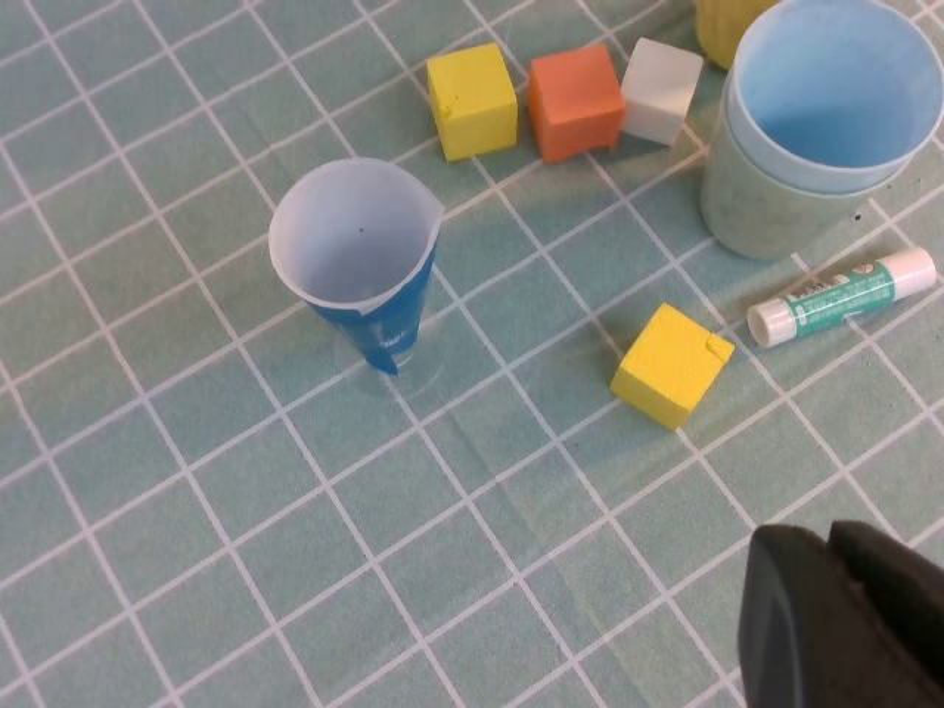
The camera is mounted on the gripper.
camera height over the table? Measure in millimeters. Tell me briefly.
The camera is 390 millimetres above the table.
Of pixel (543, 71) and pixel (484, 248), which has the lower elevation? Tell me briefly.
The one that's lower is pixel (484, 248).
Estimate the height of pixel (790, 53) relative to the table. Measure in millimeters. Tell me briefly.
Relative to the table, the height of pixel (790, 53) is 80 millimetres.
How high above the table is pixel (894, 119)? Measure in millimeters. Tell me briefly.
Measured up from the table, pixel (894, 119) is at 76 millimetres.
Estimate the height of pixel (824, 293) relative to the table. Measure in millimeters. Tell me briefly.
Measured up from the table, pixel (824, 293) is at 18 millimetres.
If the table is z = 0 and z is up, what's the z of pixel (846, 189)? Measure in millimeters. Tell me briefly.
Relative to the table, the height of pixel (846, 189) is 86 millimetres.
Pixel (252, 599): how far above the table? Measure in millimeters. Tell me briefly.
Relative to the table, the height of pixel (252, 599) is 0 millimetres.
